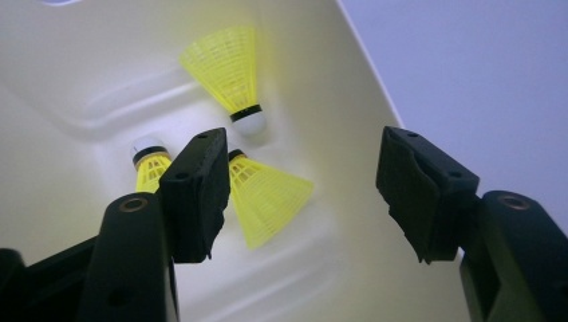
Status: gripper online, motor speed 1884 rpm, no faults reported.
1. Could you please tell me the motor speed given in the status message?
The motor speed is 1884 rpm.
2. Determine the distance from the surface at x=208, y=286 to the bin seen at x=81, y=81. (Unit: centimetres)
20.4 cm
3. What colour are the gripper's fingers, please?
Black
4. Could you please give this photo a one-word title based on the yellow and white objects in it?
Shuttlecocks
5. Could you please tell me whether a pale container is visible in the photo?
Yes, a pale container is visible.
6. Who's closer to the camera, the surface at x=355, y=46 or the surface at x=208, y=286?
the surface at x=208, y=286
